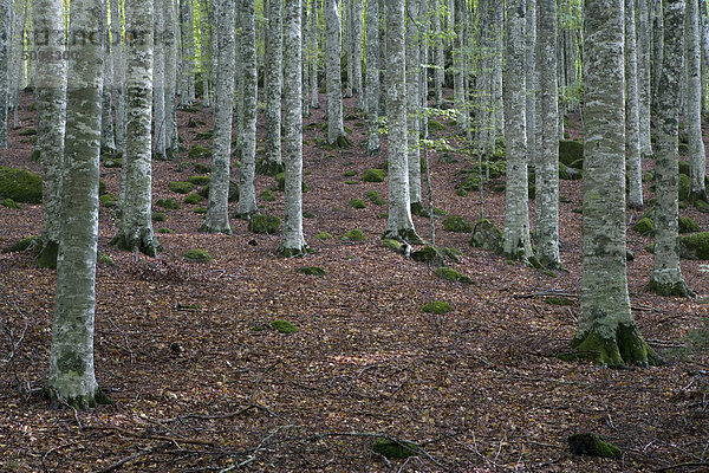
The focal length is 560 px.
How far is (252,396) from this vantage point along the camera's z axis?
5.27 metres

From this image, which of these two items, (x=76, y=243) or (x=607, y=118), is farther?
(x=607, y=118)

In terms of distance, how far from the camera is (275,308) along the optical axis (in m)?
8.17

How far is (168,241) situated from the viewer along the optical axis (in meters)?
11.2

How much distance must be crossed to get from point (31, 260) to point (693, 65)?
17.3 metres

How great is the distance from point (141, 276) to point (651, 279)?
9.02m

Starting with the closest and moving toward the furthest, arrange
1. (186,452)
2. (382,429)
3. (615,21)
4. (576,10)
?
(186,452), (382,429), (615,21), (576,10)

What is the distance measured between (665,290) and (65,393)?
387 inches

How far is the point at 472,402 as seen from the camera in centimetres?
537

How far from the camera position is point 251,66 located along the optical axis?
14312 millimetres

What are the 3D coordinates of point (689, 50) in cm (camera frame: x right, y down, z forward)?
(972, -540, 1627)

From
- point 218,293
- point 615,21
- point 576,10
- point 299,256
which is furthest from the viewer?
point 576,10

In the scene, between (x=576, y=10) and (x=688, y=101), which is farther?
(x=576, y=10)

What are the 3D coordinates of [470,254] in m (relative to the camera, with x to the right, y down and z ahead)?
(2.78, 0.44, 13.38)

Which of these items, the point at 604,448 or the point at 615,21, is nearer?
the point at 604,448

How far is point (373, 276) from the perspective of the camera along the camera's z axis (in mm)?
10305

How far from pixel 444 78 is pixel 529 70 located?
20.8 m

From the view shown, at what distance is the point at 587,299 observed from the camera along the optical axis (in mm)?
6578

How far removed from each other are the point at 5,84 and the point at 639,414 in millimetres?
23871

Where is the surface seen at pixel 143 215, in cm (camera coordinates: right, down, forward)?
(-365, -36, 970)

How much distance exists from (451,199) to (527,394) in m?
15.1

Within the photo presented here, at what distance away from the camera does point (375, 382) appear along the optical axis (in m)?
5.86

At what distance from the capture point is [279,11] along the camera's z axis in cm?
1570
